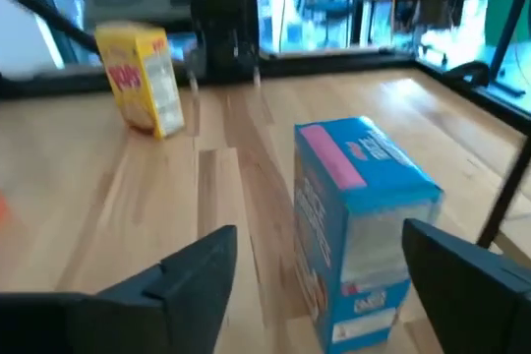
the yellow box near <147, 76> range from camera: 35.8 centimeters
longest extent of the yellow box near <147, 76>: 13.2 centimeters
